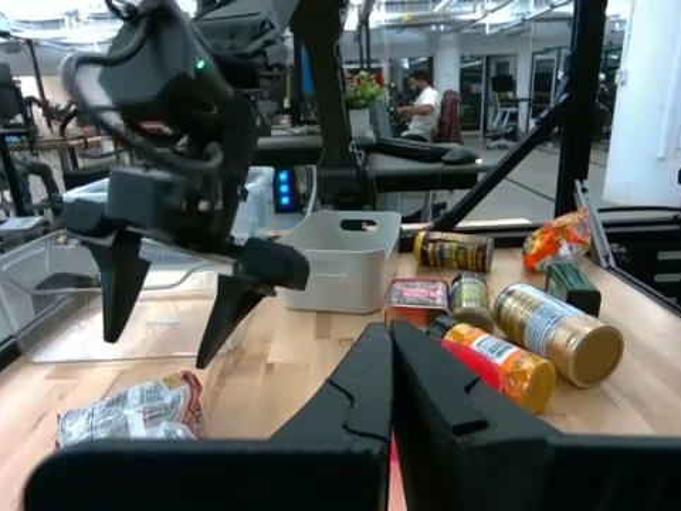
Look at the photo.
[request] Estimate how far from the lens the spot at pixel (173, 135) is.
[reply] 0.310 m
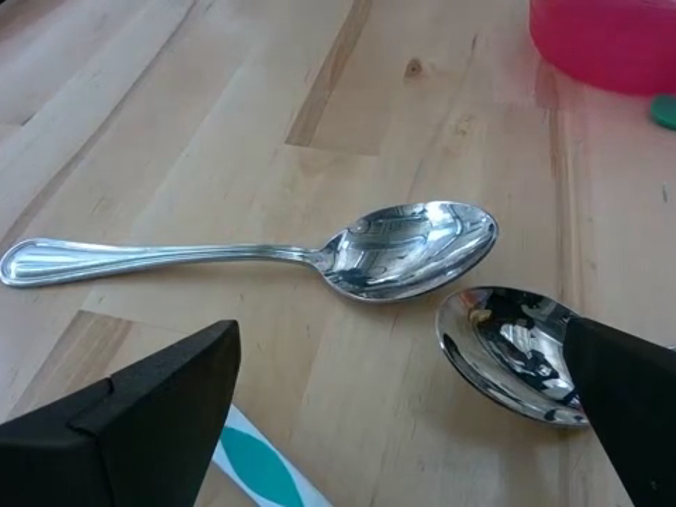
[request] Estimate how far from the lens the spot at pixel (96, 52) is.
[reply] 0.268 m
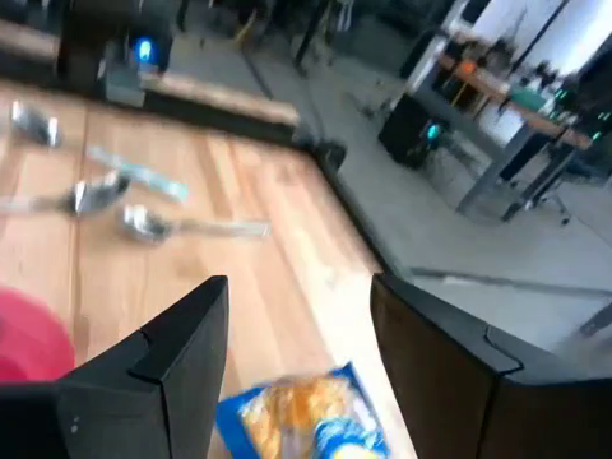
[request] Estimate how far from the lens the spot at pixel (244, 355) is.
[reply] 0.340 m
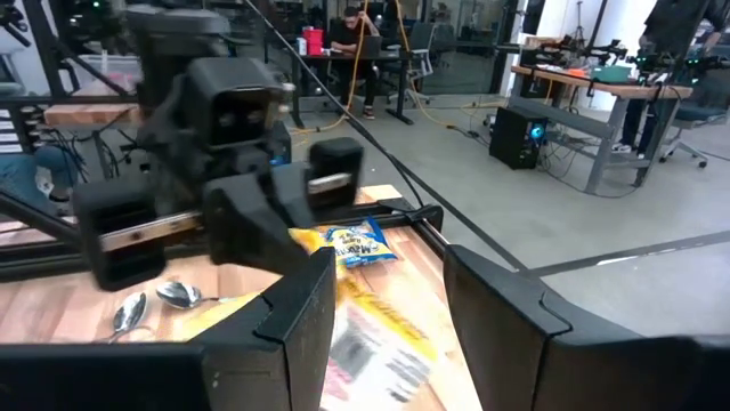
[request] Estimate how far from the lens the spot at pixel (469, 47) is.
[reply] 5.149 m
